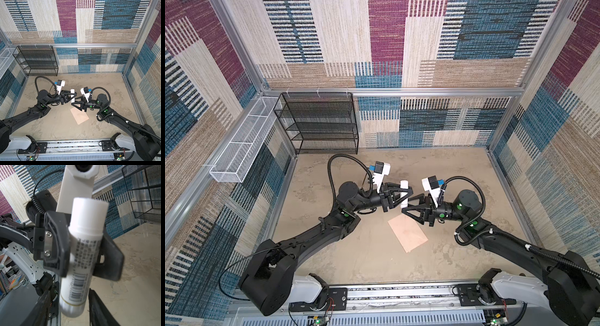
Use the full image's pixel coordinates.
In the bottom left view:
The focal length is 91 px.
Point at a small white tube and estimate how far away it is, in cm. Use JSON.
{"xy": [84, 255], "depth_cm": 6.0}
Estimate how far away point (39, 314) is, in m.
0.063
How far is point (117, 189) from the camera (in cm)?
63.9
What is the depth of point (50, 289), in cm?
45.6
